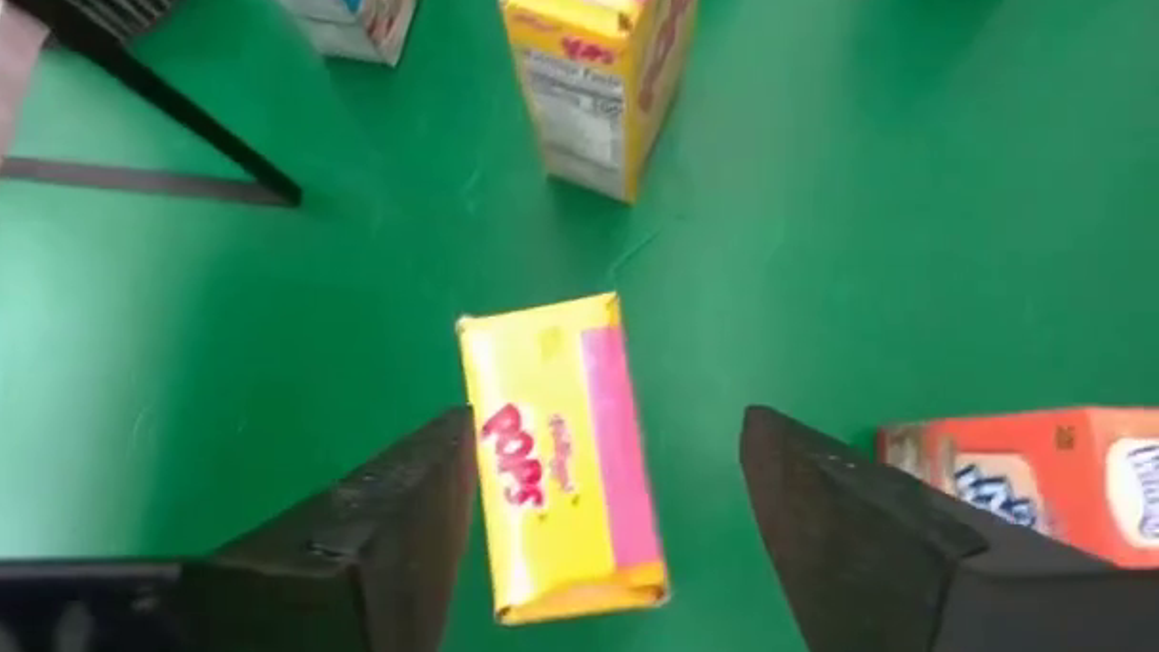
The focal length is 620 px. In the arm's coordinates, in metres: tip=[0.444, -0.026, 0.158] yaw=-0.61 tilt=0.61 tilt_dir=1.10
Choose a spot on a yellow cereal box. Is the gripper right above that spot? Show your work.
Yellow cereal box: pixel (572, 534)
Spot straight below the gripper: (613, 442)
Error right in the image ≈ -0.009 m
Error up in the image ≈ -0.020 m
Image right, in the arm's axes = (cos(yaw), sin(yaw)) = (cos(-0.61), sin(-0.61)) = (0.820, -0.573)
Image up, in the arm's axes = (-sin(yaw), cos(yaw)) = (0.573, 0.820)
Move = error right · image right + error up · image up = -0.009 · (0.820, -0.573) + (-0.020) · (0.573, 0.820) = (-0.019, -0.011) m
Goal = tip + move = (0.444, -0.026) + (-0.019, -0.011) = (0.425, -0.037) m
Distance to move = √((-0.019)² + (-0.011)²) = 0.022 m
Lined up (within 0.02 m)? 0.022 ≥ 0.02, so no
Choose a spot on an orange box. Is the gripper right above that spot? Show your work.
Orange box: pixel (1055, 468)
Spot straight below the gripper: (613, 442)
Error right in the image ≈ 0.106 m
Error up in the image ≈ -0.005 m
Image right, in the arm's axes = (cos(yaw), sin(yaw)) = (cos(-0.61), sin(-0.61)) = (0.820, -0.573)
Image up, in the arm's axes = (-sin(yaw), cos(yaw)) = (0.573, 0.820)
Move = error right · image right + error up · image up = 0.106 · (0.820, -0.573) + (-0.005) · (0.573, 0.820) = (0.084, -0.065) m
Goal = tip + move = (0.444, -0.026) + (0.084, -0.065) = (0.528, -0.091) m
Distance to move = √(0.084² + (-0.065)²) = 0.106 m
Lined up (within 0.02 m)? 0.106 ≥ 0.02, so no
